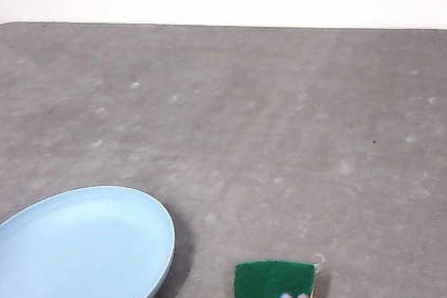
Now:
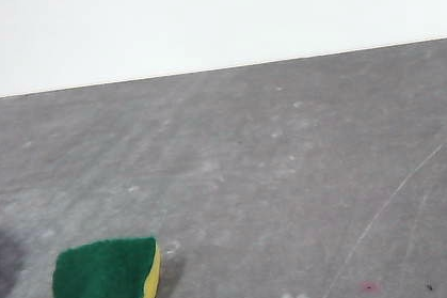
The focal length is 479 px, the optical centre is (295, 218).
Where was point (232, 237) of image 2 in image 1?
[371, 261]
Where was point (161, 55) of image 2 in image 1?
[295, 6]
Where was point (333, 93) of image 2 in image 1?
out of view
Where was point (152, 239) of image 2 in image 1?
[311, 266]
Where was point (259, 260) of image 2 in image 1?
[396, 293]
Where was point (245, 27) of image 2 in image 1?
out of view
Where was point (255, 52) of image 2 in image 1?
[391, 16]
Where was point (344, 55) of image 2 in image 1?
out of view
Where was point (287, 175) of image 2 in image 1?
[421, 197]
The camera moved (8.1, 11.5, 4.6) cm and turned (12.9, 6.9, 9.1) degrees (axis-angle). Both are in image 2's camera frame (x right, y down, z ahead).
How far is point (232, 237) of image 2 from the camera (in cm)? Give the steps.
Match in image 1: (371, 261)
Lens distortion: small
With the camera's turn undone = (371, 261) rotated by (-12.9, -6.9, -9.1) degrees = (330, 364)
Parallax in y = 364 - 237 = 127 px
Pixels from centre = 364 - 218 = 146 px
Depth = (focal length * move down - pixels from centre * move ahead) / parallax = (479 * 11.5 - 146 * 4.6) / 127 = (5508.5 - 671.6) / 127 = 4836.9 / 127 = 38.1 cm
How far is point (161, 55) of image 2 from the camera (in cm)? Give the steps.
Match in image 1: (295, 6)
Lens distortion: small
With the camera's turn undone = (295, 6) rotated by (-12.9, -6.9, -9.1) degrees = (216, 130)
Parallax in y = 130 - 55 = 75 px
Pixels from centre = 130 - 218 = -88 px
Depth = (focal length * move down - pixels from centre * move ahead) / parallax = (479 * 11.5 - (-88) * 4.6) / 75 = (5508.5 - (-404.8)) / 75 = 5913.3 / 75 = 78.8 cm
